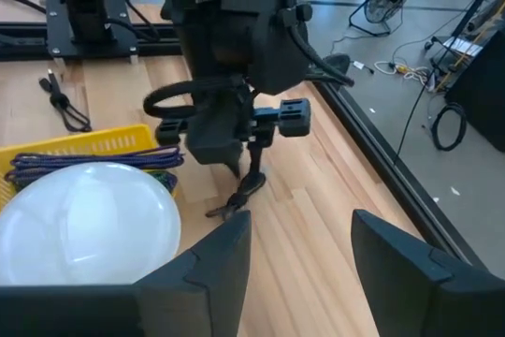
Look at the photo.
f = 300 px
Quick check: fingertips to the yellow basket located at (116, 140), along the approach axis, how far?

0.247 meters

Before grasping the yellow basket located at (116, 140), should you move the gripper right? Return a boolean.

false

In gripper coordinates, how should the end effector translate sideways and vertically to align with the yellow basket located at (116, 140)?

left: 0.198 meters, then down: 0.037 meters

